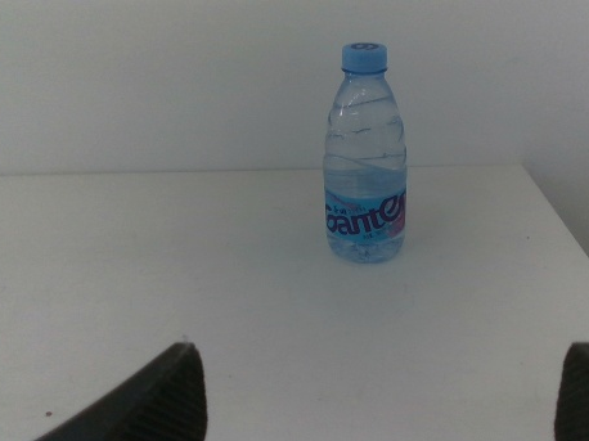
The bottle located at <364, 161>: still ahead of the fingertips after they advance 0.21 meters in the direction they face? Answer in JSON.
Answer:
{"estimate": true}
